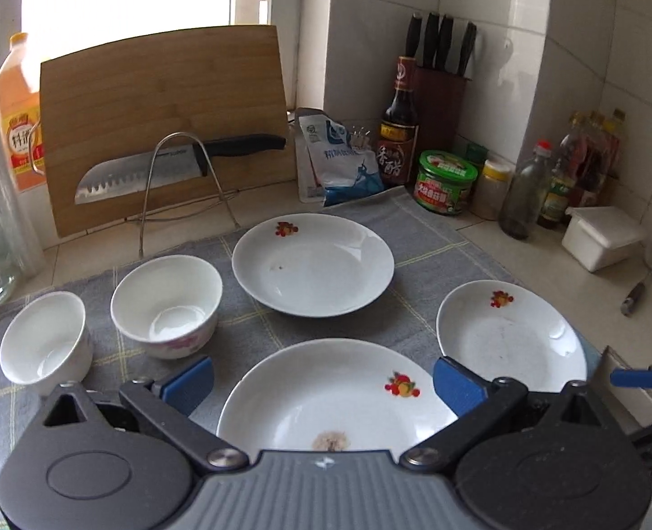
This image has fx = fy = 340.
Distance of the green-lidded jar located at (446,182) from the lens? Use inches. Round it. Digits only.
20
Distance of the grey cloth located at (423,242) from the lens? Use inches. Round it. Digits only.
18
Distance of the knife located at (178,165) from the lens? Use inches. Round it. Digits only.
16
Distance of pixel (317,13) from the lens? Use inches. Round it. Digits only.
18
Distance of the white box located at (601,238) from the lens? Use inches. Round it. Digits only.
16
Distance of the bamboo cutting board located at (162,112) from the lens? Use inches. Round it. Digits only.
15
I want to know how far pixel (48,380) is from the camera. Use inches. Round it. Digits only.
8
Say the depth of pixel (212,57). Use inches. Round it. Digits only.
15
